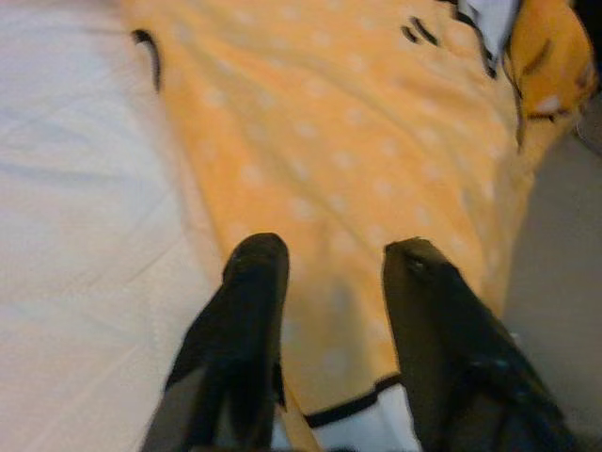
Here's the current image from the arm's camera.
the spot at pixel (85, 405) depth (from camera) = 14cm.
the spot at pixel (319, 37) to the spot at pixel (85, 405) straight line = 21cm.
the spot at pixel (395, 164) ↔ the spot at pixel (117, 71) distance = 16cm.
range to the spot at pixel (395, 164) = 21cm.
